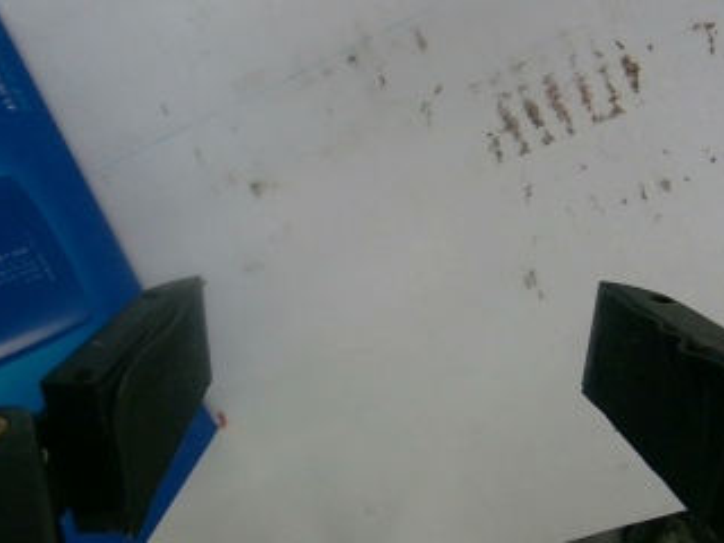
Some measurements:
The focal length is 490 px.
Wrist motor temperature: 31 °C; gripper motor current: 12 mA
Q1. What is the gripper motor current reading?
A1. 12 mA

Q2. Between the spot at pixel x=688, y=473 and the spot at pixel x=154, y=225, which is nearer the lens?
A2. the spot at pixel x=688, y=473

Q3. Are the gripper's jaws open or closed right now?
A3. Open, spread wide apart

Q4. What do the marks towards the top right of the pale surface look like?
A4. They are rough brownish smudges, several of them lined up as short, roughly parallel streaks.

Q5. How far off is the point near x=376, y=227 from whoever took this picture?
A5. approx. 9.7 in

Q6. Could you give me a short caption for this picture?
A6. A gripper's dark jaws hover over a stained white surface with a blue printed item at the left.

